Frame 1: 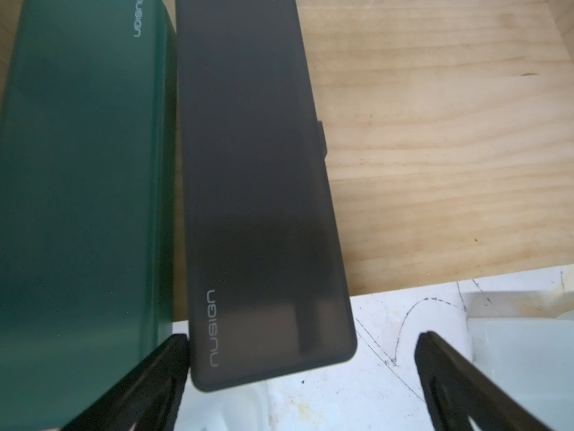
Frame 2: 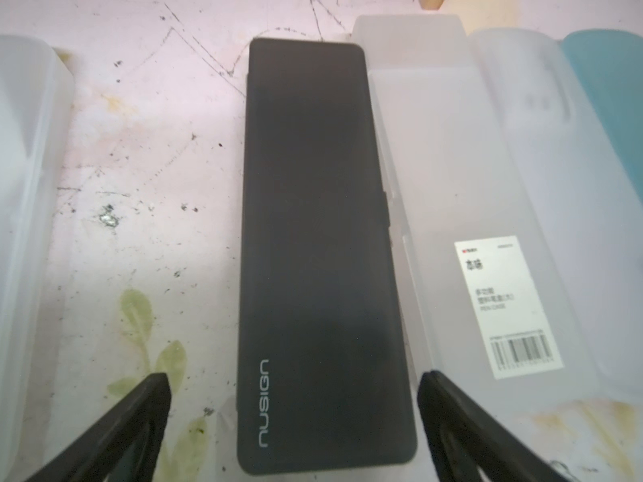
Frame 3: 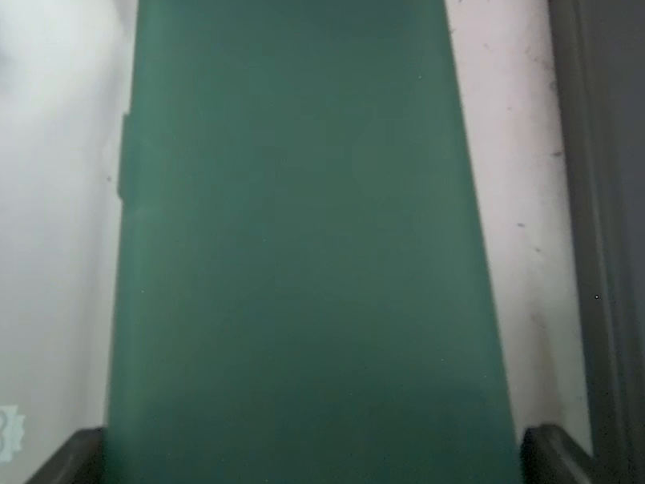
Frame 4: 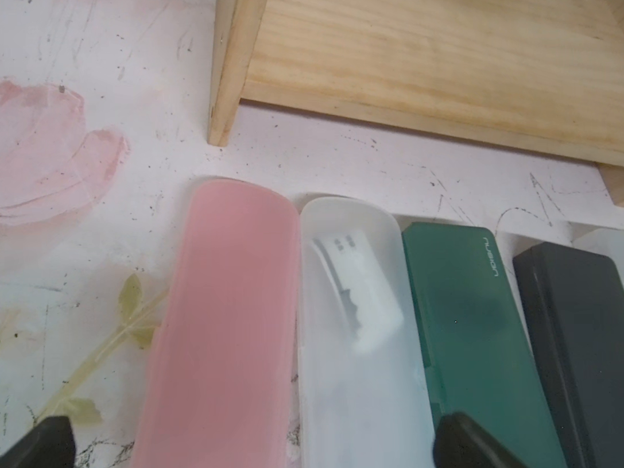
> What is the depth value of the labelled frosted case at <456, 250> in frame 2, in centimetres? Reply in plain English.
The labelled frosted case at <456, 250> in frame 2 sits 13.7 cm from the camera.
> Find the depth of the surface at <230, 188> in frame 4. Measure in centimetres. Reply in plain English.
The z-distance from the camera to the surface at <230, 188> in frame 4 is 24.9 cm.
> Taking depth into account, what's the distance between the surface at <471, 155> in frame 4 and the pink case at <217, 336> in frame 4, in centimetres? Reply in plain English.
A string stretched from the surface at <471, 155> in frame 4 to the pink case at <217, 336> in frame 4 would measure 27.8 cm.
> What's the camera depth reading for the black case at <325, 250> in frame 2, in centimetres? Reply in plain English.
Looking through the camera, the black case at <325, 250> in frame 2 is about 12.4 cm away.
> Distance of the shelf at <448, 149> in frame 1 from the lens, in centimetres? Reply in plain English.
The range from the camera to the shelf at <448, 149> in frame 1 is 14.7 cm.
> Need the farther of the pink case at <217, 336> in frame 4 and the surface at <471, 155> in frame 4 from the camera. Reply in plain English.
Of the pink case at <217, 336> in frame 4 and the surface at <471, 155> in frame 4, the one with the larger depth is the surface at <471, 155> in frame 4.
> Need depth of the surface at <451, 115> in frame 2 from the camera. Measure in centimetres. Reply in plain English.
The surface at <451, 115> in frame 2 sits 16.3 cm from the camera.
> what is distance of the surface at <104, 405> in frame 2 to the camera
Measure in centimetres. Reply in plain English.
The camera sees the surface at <104, 405> in frame 2 at a depth of 11.2 cm.
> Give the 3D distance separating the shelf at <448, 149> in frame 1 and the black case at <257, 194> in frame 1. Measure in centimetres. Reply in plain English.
Measured point to point, the shelf at <448, 149> in frame 1 and the black case at <257, 194> in frame 1 are 12.6 cm apart.
